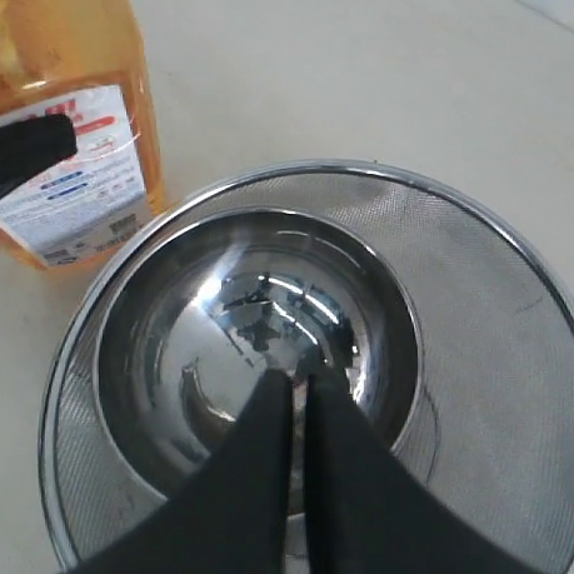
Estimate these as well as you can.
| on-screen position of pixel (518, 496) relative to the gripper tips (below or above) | below |
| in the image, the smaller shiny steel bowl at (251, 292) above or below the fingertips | above |
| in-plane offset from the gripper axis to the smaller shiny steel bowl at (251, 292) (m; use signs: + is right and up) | [-0.023, -0.049] |
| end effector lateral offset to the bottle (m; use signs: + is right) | -0.082 |
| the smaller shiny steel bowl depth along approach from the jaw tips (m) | 0.164 |
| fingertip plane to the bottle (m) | 0.083 |
